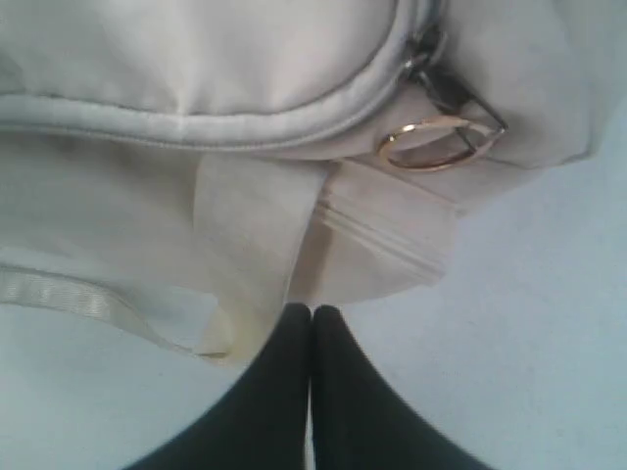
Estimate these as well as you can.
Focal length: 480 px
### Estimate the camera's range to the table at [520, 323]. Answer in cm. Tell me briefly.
About 28.7 cm.

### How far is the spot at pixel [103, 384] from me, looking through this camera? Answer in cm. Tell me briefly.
About 27.3 cm from the camera.

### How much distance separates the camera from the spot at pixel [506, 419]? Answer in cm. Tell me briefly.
29.4 cm or so.

